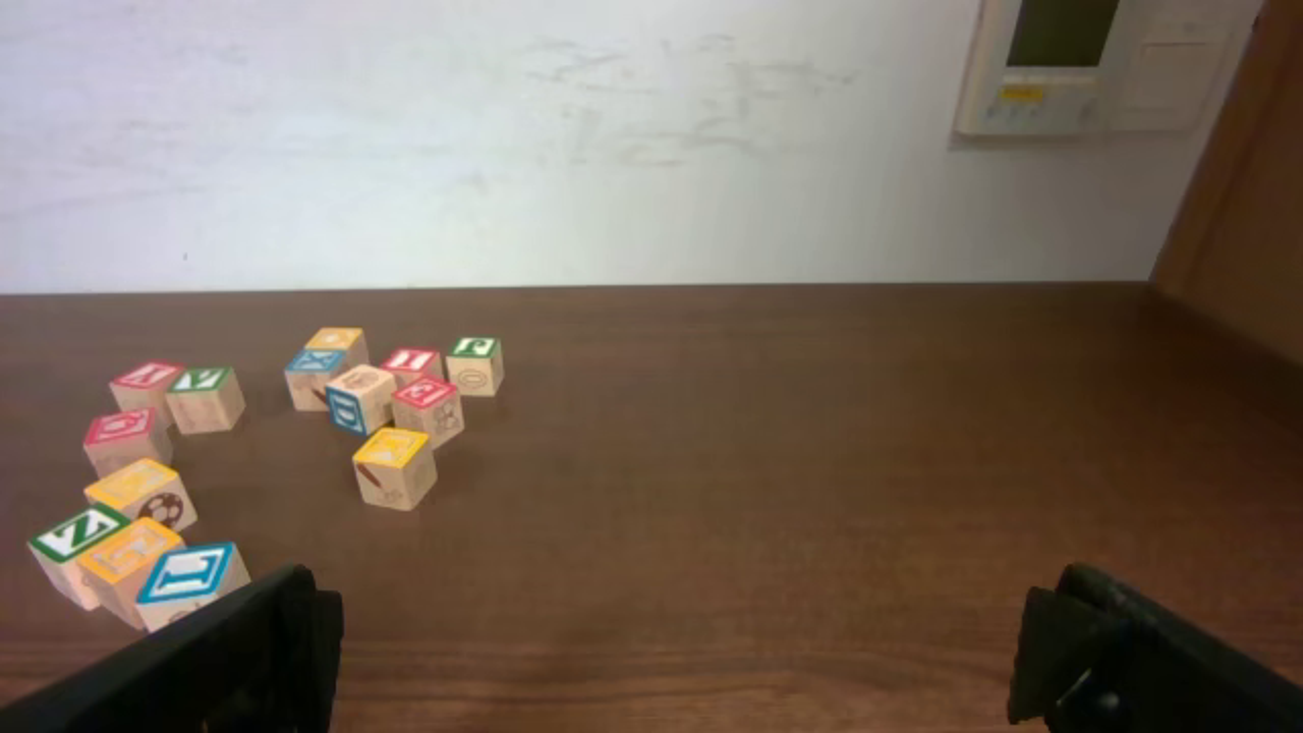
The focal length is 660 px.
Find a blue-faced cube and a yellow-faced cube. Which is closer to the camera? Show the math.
Blue-faced cube: pixel (196, 573), depth ≈ 27.9 cm
Yellow-faced cube: pixel (395, 471), depth ≈ 34.6 cm
Comparison: 27.9 < 34.6
Answer: blue-faced cube
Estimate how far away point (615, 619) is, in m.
0.298
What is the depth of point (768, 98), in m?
0.559
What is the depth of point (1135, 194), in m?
0.623
